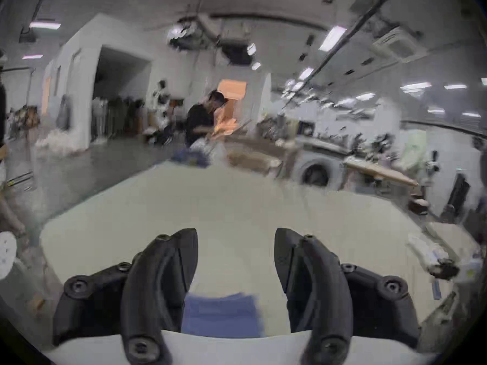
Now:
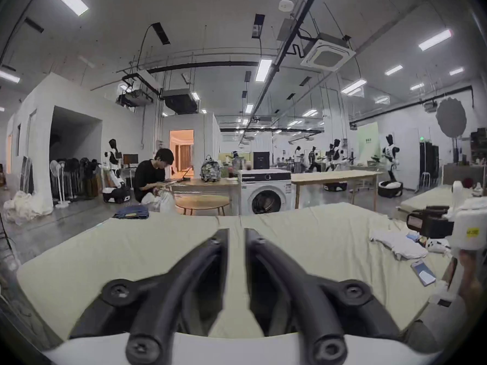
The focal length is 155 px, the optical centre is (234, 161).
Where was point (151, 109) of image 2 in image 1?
[204, 56]
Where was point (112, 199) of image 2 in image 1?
[152, 140]
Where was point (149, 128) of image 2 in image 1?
[200, 74]
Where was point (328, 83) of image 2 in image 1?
[391, 72]
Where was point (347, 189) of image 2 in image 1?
[380, 187]
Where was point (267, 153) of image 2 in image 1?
[313, 124]
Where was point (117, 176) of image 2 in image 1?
[163, 117]
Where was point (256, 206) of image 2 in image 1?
[305, 175]
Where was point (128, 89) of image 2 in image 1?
[182, 33]
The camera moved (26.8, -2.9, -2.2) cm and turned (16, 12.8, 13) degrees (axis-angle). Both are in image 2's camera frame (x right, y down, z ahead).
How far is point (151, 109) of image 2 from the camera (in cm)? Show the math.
Same point in image 1: (204, 56)
Lens distortion: too large to triangulate
Depth by eye: about 591.7 cm
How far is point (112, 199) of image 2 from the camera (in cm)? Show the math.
Same point in image 1: (152, 140)
Lens distortion: too large to triangulate
Depth by eye: about 290.8 cm
